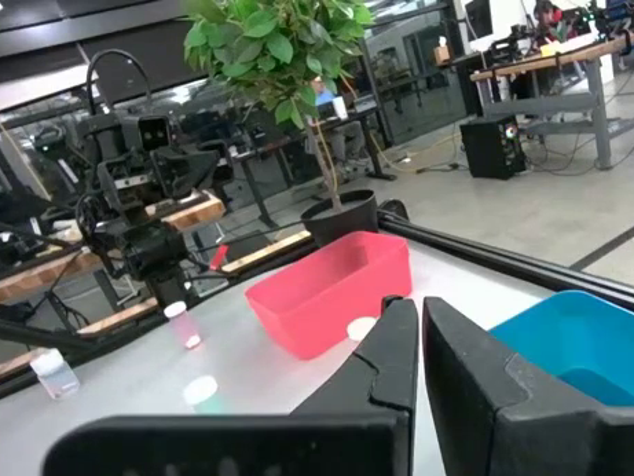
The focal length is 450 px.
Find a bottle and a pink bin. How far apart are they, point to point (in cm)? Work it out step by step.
Bottle: at (58, 379), depth ≈ 56.9 cm
Pink bin: at (351, 286), depth ≈ 49.2 cm
Offset in the image plane ≈ 40.5 cm
Depth offset = 56.9 − 49.2 = 7.7 cm
Distance = √(offset in the image plane² + depth offset²) = √(40.5² + 7.7²) = 41.2 cm
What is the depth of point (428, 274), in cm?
58.2
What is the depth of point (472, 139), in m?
3.714
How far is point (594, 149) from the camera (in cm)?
344.7
